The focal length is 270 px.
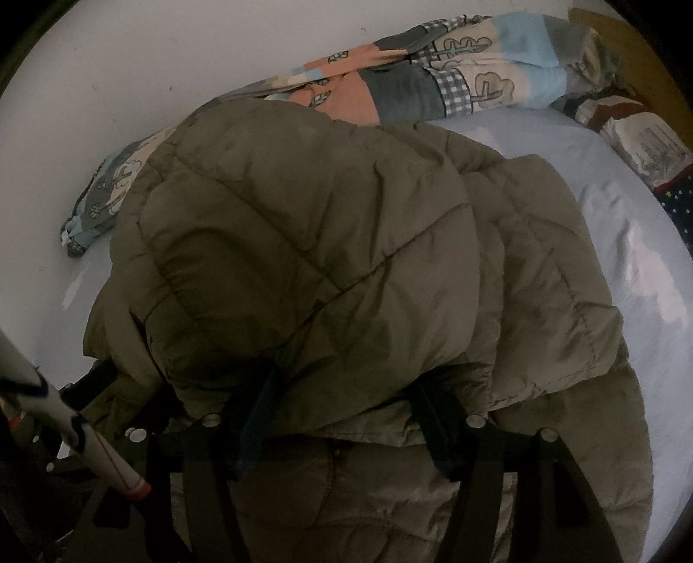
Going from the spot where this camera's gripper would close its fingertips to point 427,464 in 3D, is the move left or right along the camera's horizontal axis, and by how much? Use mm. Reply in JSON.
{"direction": "right", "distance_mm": 38}

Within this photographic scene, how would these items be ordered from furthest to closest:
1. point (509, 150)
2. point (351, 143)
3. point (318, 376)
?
point (509, 150)
point (351, 143)
point (318, 376)

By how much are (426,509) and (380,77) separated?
0.547 meters

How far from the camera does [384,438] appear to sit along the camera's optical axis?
3.94 inches

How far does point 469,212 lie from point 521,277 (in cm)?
4.7

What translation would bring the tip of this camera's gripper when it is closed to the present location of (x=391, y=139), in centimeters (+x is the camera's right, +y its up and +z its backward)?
(2.7, 12.7, -0.1)

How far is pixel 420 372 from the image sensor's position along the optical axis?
99 mm

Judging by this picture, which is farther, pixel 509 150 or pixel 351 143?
pixel 509 150

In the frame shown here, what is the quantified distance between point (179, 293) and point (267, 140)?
0.084 m

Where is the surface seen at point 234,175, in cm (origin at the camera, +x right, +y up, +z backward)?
(-5.0, 5.7, -10.7)

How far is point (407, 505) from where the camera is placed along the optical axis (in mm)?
92

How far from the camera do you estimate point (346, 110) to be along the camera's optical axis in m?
0.360

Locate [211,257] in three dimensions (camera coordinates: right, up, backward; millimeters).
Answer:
(-56, 18, -103)

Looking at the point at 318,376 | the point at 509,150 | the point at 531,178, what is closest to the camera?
the point at 318,376

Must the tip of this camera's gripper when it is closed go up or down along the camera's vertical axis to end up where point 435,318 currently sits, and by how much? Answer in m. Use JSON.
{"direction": "up", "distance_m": 0.029}

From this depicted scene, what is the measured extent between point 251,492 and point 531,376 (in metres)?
0.156

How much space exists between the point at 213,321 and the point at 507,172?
8.89 inches

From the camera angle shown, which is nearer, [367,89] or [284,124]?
[284,124]

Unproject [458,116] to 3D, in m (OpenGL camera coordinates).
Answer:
(0.203, 0.320, -0.354)

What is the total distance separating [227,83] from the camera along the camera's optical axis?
0.640 m

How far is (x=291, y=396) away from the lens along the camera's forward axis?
10.2 centimetres

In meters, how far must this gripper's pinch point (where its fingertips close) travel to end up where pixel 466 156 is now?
0.202

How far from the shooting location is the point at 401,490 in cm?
9.7

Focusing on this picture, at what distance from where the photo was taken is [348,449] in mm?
115

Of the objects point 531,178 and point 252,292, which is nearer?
point 252,292

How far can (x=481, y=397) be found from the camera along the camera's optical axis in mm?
97

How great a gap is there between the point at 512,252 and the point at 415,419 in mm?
106
